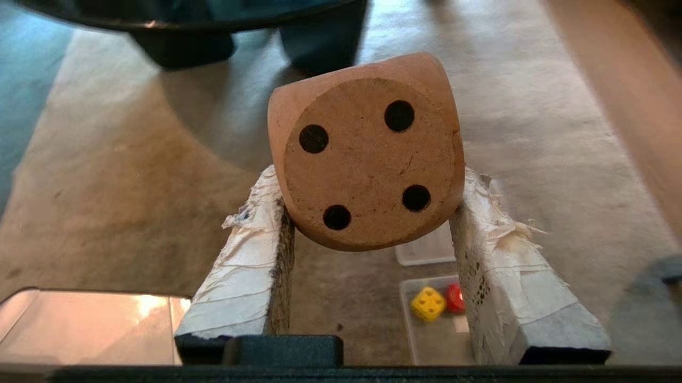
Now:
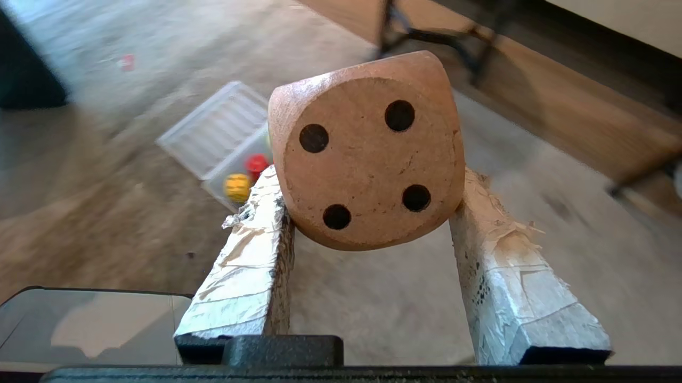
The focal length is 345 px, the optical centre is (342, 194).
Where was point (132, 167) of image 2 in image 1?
[215, 161]
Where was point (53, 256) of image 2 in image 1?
[129, 234]
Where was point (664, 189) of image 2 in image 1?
out of view
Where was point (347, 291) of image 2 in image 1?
[409, 340]
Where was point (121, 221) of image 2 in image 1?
[196, 214]
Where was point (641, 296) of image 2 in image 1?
out of view
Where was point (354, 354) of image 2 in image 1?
out of view
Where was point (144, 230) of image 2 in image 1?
[217, 228]
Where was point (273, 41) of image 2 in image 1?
[371, 56]
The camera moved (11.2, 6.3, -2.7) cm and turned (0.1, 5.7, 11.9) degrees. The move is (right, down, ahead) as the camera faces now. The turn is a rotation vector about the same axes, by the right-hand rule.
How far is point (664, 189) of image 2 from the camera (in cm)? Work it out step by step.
Match in image 1: out of view, so can't triangulate
Depth ~ 84.8 cm
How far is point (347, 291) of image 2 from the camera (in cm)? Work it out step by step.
Match in image 1: (409, 340)
Lens distortion: small
Without the rotation = (409, 340) rotated by (-0.1, -5.7, -11.9) degrees = (402, 325)
Disparity in x = 402 - 347 = 55 px
Pixels from centre = 402 - 342 = 60 px
Depth = (focal length * move right - pixels from centre * move ahead) / disparity = (345 * 11.2 - 60 * (-2.7)) / 55 = (3864 - (-162)) / 55 = 4026 / 55 = 73.2 cm
